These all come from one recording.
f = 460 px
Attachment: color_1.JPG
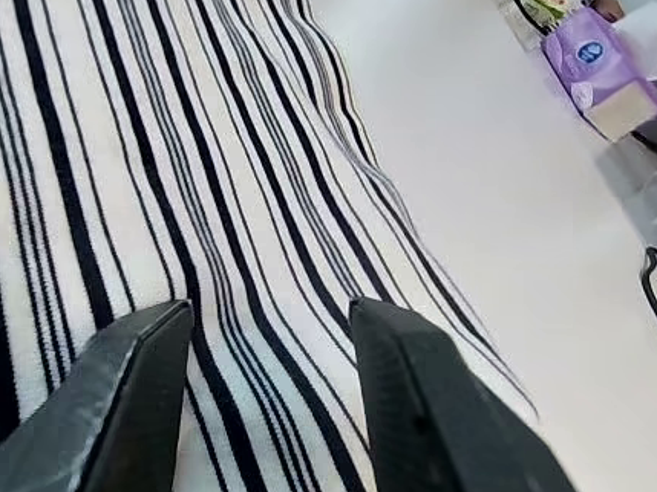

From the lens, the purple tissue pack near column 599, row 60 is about 57.3 cm away.
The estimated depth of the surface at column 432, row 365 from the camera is 7.0 cm.
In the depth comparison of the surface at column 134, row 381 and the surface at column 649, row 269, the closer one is the surface at column 134, row 381.
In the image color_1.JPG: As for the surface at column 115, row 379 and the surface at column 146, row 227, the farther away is the surface at column 146, row 227.
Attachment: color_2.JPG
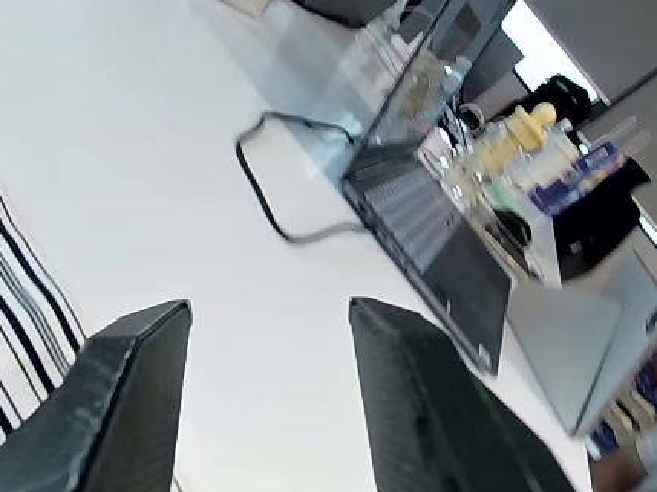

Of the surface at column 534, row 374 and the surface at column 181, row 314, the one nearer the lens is the surface at column 181, row 314.
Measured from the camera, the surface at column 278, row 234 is 35.4 cm away.
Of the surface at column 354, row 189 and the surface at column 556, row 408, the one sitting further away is the surface at column 556, row 408.
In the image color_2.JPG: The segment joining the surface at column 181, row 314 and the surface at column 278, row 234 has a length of 26.6 cm.
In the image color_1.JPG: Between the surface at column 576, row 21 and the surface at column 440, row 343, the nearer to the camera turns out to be the surface at column 440, row 343.
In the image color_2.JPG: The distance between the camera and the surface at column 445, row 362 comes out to 7.0 cm.
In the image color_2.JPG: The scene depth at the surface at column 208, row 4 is 53.2 cm.
